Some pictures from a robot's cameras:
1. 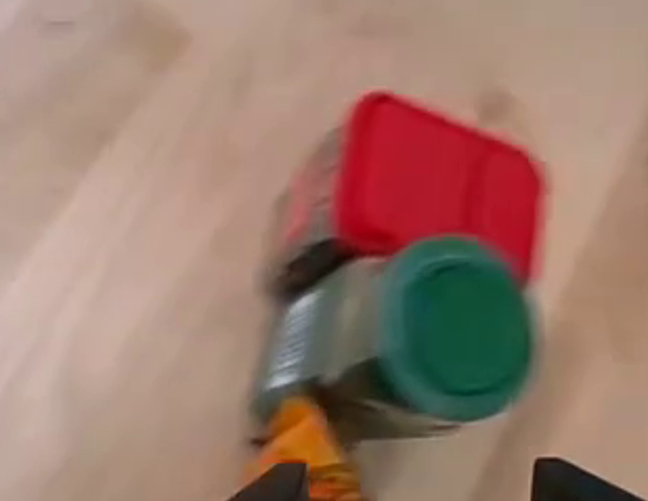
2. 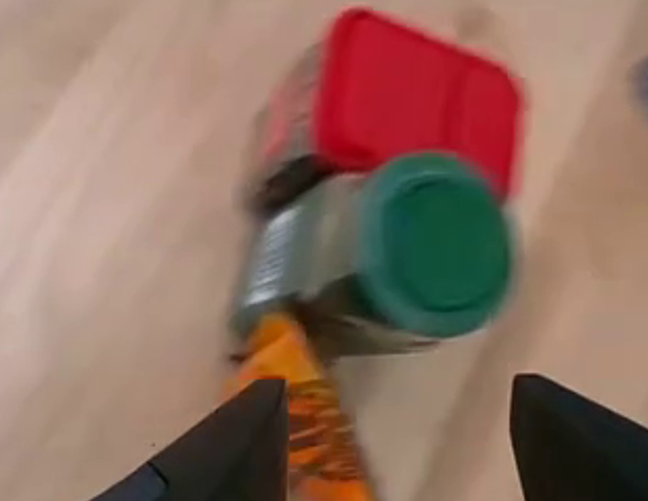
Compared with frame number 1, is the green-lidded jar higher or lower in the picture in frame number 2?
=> higher
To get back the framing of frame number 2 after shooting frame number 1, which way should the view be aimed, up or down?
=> down
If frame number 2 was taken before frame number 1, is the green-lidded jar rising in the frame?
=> no
